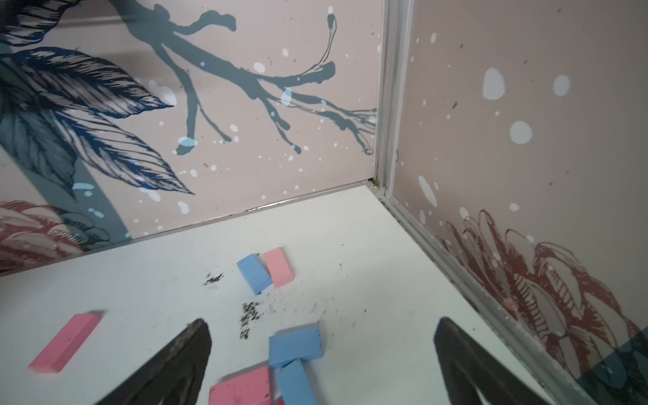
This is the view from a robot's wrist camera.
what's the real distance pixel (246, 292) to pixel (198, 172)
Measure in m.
0.256 meters
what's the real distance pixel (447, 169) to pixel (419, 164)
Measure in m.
0.073 meters
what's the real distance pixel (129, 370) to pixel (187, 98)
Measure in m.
0.373 meters
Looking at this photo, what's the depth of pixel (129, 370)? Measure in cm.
26.5 centimeters
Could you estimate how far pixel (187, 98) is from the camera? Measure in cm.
39.3 centimeters
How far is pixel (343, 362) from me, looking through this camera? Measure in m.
0.257 meters
